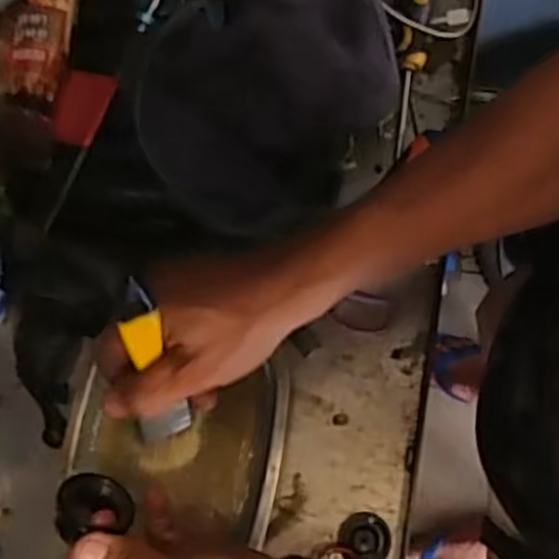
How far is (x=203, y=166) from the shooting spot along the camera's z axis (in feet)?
1.804

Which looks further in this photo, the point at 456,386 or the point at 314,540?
the point at 456,386

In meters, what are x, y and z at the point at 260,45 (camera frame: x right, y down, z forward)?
(-0.013, -0.157, 0.535)

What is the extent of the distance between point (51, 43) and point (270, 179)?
0.185 m

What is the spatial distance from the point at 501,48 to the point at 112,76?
2.390 feet

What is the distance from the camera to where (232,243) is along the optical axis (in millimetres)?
581

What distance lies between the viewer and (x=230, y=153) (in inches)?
21.57

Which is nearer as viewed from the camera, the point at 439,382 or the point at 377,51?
the point at 377,51

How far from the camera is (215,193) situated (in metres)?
0.558

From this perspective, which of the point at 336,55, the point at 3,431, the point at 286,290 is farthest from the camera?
the point at 3,431

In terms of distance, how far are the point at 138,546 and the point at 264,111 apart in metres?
0.292

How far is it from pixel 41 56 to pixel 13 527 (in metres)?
0.340

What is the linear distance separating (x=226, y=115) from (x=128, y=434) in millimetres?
221

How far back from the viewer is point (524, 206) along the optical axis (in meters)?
0.423

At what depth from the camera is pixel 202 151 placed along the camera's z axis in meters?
0.547

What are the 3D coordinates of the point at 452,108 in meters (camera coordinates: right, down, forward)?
(0.139, -0.138, 0.630)

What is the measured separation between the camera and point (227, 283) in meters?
0.438

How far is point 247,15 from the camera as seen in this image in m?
0.535

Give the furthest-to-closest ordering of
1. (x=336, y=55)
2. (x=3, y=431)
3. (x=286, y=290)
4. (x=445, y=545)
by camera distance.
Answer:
(x=445, y=545) → (x=3, y=431) → (x=336, y=55) → (x=286, y=290)

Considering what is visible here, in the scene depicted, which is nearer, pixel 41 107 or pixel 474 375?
pixel 41 107

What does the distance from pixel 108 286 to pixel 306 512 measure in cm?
22.1

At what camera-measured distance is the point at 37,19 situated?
0.575 metres

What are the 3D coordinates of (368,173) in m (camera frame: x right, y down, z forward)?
(0.071, -0.085, 0.629)
